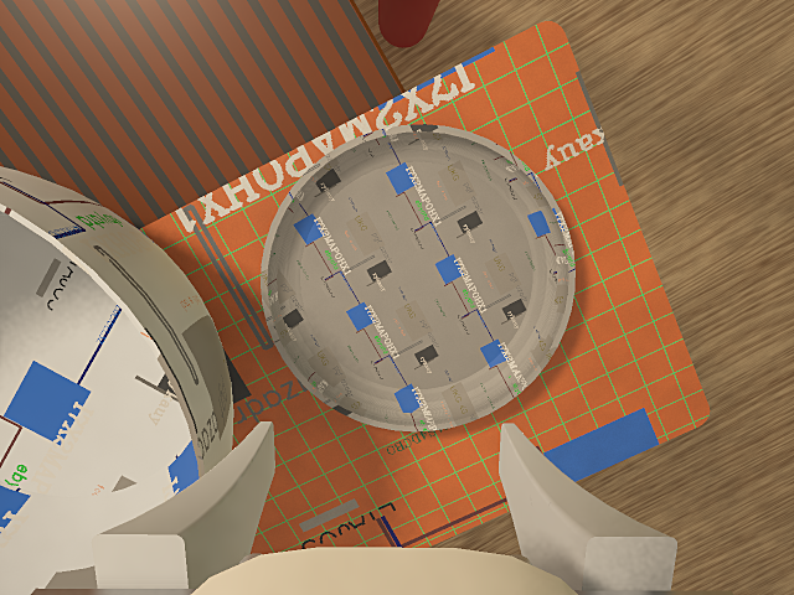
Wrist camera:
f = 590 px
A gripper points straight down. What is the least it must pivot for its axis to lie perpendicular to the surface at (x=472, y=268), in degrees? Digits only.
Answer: 0
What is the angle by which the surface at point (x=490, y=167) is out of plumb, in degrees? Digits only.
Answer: 56
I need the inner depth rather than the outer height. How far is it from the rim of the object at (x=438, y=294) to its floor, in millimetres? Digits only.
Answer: 16
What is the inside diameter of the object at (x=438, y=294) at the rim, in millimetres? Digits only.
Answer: 157
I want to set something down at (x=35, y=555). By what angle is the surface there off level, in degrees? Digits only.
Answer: 66
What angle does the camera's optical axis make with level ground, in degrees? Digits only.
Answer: 76
